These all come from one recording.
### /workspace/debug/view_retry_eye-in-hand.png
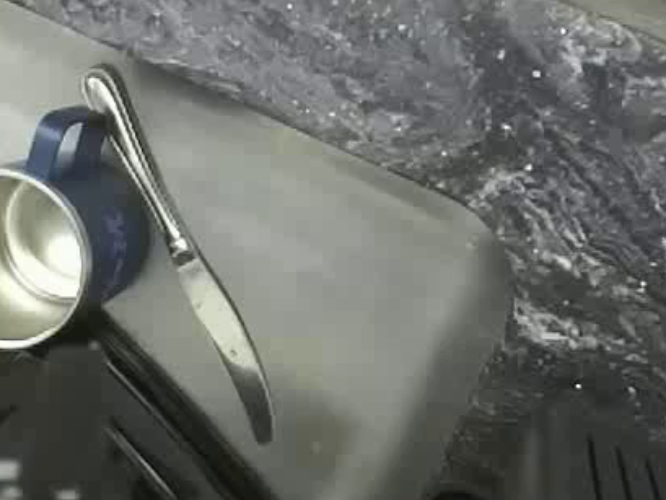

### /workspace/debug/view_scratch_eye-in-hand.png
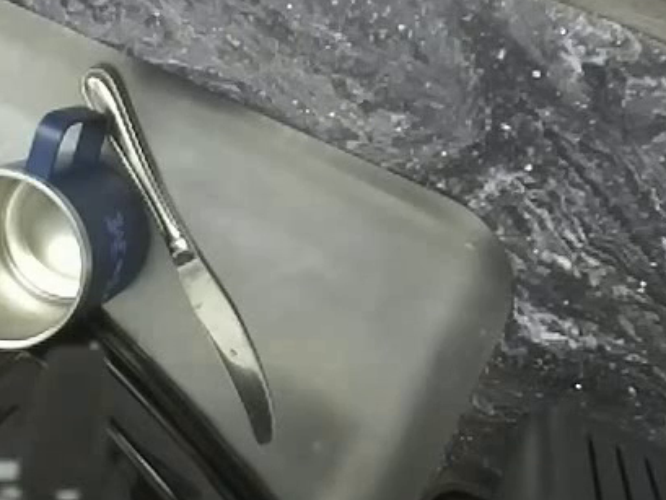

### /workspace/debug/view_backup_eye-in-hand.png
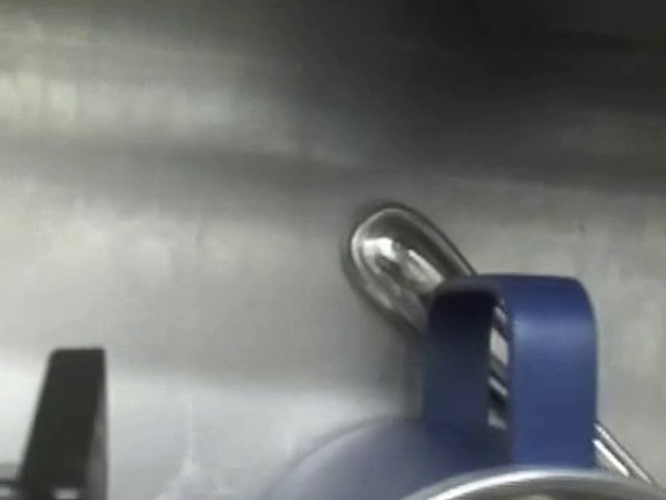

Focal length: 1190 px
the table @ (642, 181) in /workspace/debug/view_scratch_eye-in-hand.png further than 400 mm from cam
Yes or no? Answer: Yes
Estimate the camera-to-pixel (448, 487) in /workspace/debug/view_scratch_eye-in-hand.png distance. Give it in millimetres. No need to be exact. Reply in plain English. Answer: About 493 mm.
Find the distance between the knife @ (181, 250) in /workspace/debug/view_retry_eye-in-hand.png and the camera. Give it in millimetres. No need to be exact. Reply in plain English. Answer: Its depth is about 652 mm.
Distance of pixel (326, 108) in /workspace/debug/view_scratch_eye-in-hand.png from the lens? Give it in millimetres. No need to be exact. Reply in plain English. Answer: Its depth is about 498 mm.
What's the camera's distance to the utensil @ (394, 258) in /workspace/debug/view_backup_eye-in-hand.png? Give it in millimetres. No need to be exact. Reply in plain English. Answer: I'd say 267 mm.
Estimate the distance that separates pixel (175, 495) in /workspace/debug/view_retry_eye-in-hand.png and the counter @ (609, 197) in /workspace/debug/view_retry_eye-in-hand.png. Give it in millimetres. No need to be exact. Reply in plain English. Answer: My estimate is 290 mm.
